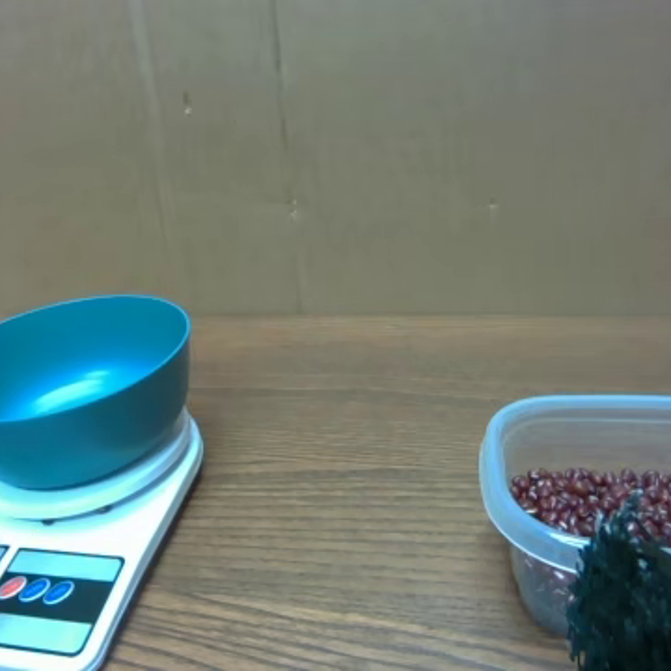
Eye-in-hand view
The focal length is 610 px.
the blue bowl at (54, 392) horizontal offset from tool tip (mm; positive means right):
-178
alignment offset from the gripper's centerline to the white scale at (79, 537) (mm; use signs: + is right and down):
-121, 175
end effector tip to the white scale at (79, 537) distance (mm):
284
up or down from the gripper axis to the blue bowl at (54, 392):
down
